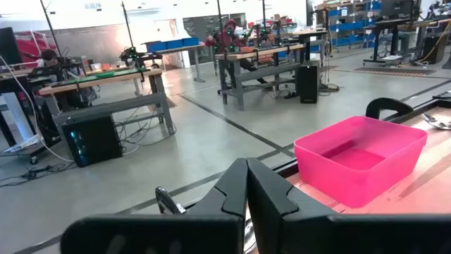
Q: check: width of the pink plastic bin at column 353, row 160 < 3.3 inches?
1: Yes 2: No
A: 2: No
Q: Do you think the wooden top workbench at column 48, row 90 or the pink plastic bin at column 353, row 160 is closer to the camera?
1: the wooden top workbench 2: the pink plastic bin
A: 2: the pink plastic bin
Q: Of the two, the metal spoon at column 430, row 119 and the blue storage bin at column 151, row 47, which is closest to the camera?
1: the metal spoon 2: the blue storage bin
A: 1: the metal spoon
